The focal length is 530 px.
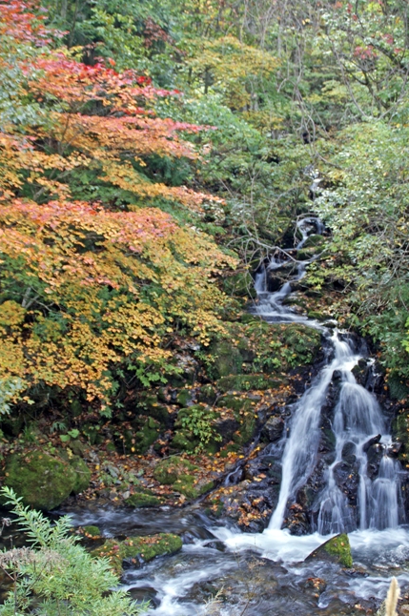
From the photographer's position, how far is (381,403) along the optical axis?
1019 centimetres

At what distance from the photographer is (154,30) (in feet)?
36.8

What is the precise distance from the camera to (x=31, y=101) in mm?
7908

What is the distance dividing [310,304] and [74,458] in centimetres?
698

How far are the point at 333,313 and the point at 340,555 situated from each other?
6.31 metres

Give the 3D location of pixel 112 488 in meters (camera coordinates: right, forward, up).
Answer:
(-1.52, 8.94, -3.00)

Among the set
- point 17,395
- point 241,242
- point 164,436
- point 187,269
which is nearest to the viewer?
point 17,395

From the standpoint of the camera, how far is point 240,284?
44.2 feet

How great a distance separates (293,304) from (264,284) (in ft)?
4.36

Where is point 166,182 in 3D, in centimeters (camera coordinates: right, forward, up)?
(-78, 1085, 256)

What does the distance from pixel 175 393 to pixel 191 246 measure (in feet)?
12.2

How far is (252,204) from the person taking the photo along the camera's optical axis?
12582 mm

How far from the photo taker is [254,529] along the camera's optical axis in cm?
817

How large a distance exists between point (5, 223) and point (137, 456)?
5.16m

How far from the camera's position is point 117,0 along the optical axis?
1020cm

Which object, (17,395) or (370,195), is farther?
(370,195)

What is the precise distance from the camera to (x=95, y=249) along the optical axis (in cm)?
952

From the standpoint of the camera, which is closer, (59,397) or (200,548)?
(200,548)

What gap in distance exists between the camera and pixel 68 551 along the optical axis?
3289mm

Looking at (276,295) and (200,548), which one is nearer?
(200,548)

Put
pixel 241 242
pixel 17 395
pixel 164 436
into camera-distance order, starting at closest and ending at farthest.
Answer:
pixel 17 395 → pixel 164 436 → pixel 241 242

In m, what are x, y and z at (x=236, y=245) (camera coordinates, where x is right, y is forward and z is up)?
(0.86, 14.19, 1.66)

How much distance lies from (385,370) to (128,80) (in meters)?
7.15
